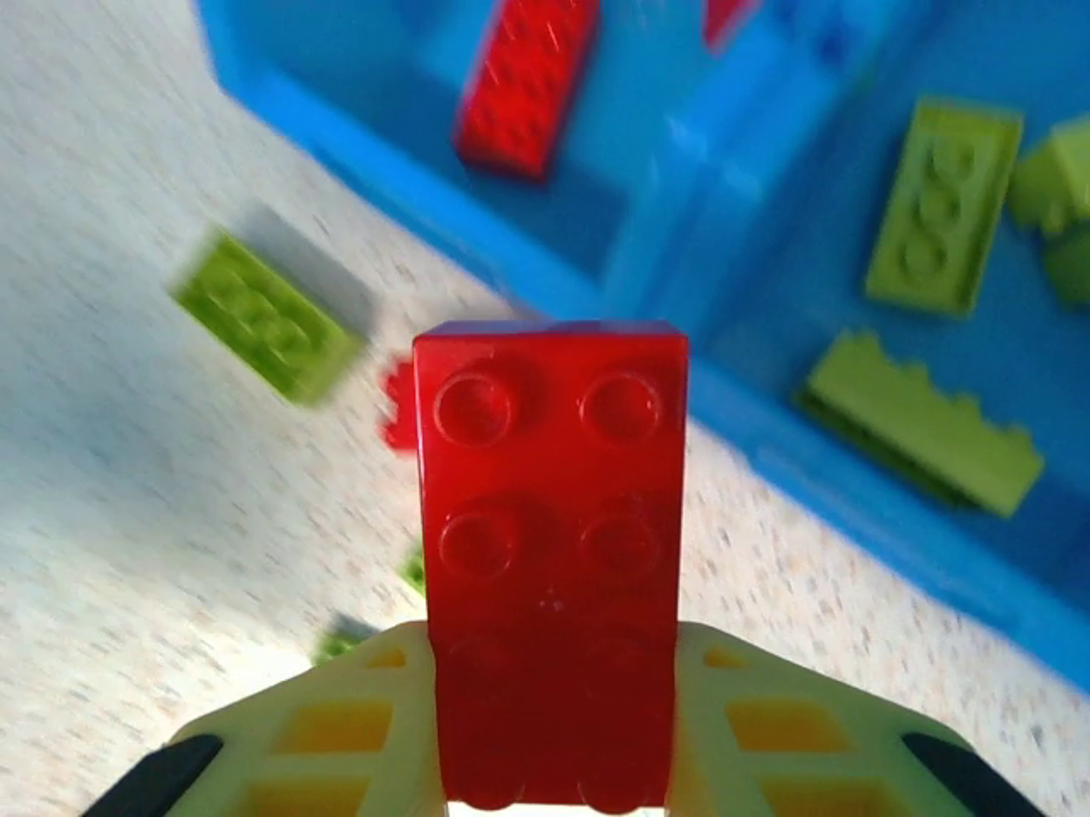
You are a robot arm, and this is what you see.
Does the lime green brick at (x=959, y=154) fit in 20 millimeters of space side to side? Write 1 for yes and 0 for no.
0
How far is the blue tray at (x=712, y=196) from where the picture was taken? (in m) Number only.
0.127
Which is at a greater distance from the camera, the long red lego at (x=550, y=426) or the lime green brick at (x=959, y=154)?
lime green brick
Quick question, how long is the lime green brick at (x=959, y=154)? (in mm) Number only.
66
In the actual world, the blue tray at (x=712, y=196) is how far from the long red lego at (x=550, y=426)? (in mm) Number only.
73
